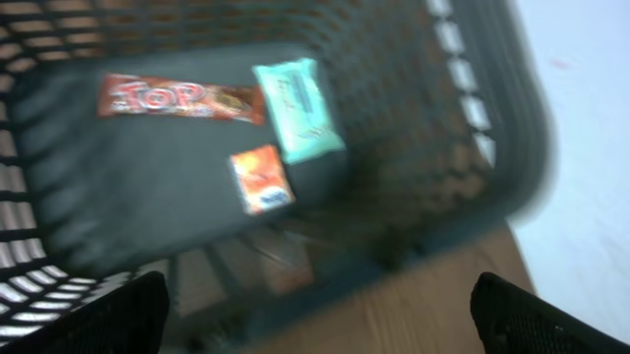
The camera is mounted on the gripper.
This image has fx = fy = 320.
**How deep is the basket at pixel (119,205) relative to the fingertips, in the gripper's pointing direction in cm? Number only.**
22.3

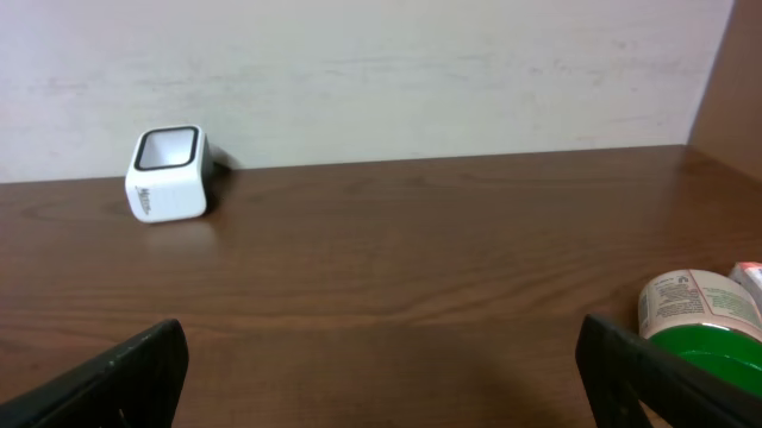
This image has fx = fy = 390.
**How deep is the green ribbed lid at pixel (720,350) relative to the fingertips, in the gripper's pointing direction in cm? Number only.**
9.8

